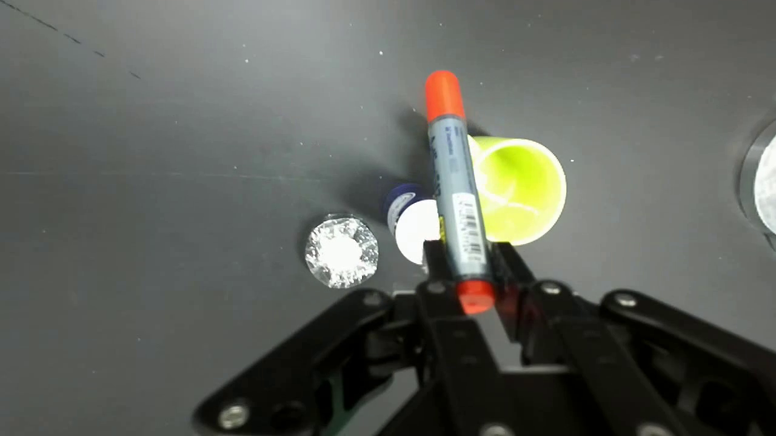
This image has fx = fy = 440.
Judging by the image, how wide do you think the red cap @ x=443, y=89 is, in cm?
1.6 centimetres
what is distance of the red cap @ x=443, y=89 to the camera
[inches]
8.2 inches
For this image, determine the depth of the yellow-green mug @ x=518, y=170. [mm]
418 millimetres
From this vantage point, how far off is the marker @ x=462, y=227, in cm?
16.7 centimetres
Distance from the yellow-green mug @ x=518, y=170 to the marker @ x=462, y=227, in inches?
10.7 inches
